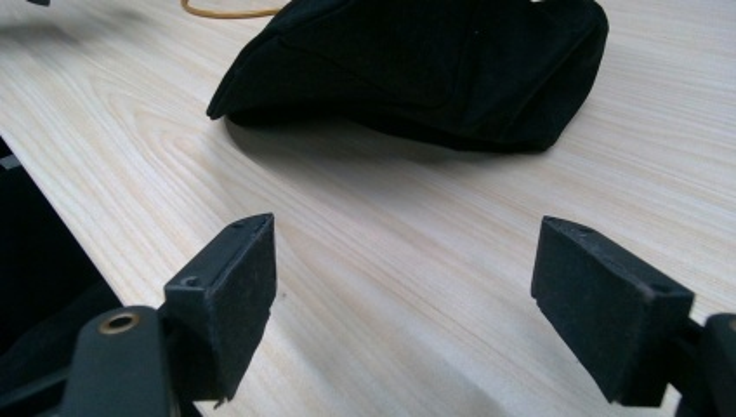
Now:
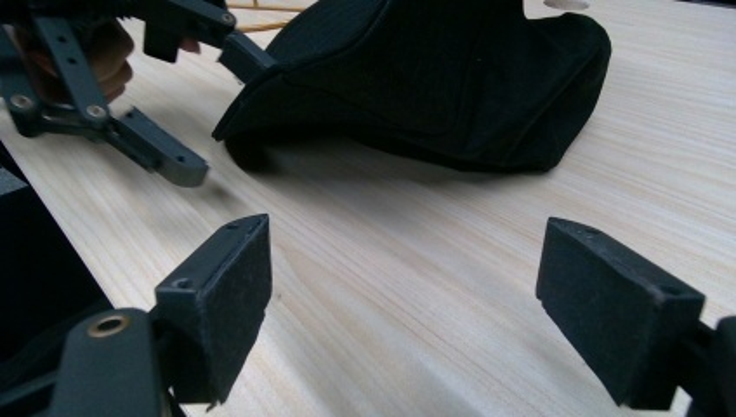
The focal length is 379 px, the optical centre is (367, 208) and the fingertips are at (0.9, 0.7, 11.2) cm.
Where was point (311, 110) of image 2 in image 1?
[306, 83]
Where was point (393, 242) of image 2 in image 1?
[390, 219]
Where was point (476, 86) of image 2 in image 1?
[473, 62]
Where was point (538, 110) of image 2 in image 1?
[536, 87]
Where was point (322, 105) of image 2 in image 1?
[317, 77]
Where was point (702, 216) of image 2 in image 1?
[698, 193]
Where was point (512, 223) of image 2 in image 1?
[510, 200]
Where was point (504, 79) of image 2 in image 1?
[501, 53]
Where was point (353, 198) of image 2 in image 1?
[348, 176]
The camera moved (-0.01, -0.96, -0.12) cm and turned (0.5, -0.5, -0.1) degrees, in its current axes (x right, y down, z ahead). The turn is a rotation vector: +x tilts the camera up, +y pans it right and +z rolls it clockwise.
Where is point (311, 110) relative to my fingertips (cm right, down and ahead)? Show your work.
Same point in image 1: (306, 83)
Lens distortion: small
Without the rotation = (306, 83) rotated by (-0.5, 0.5, 0.1) degrees = (310, 87)
Disparity in y = 87 − 110 = -23 px
Pixels from centre = 87 − 208 = -121 px
Depth = (focal length × move down − pixels from centre × move ahead) / disparity = (379 × (-0.96) − (-121) × (-0.12)) / (-23) = (-363.84 − 14.52) / (-23) = -378.36 / (-23) = 16.5 cm
Right of the camera = (x − centre x) × depth / focal length = (311 − 367) × 16.5 / 379 = -2.4 cm
Down from the camera = (y − centre y) × depth / focal length = (110 − 208) × 16.5 / 379 = -4.3 cm
Offset = (right, down, depth) − fingertips = (-2.4, -4.3, 16.5) − (0.9, 0.7, 11.2) = (-3.3, -5.0, 5.3) cm
Is that point where the fingertips would close? no
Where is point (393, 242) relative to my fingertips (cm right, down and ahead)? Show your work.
Same point in image 1: (390, 219)
Lens distortion: small
Without the rotation = (390, 219) rotated by (-0.5, 0.5, 0.1) degrees = (393, 222)
Disparity in y = 222 − 242 = -20 px
Pixels from centre = 222 − 208 = 14 px
Depth = (focal length × move down − pixels from centre × move ahead) / disparity = (379 × (-0.96) − 14 × (-0.12)) / (-20) = (-363.84 − (-1.68)) / (-20) = -362.16 / (-20) = 18.1 cm
Right of the camera = (x − centre x) × depth / focal length = (393 − 367) × 18.1 / 379 = 1.2 cm
Down from the camera = (y − centre y) × depth / focal length = (242 − 208) × 18.1 / 379 = 1.6 cm
Offset = (right, down, depth) − fingertips = (1.2, 1.6, 18.1) − (0.9, 0.7, 11.2) = (0.3, 0.9, 6.9) cm
Is that point where the fingertips would close? no
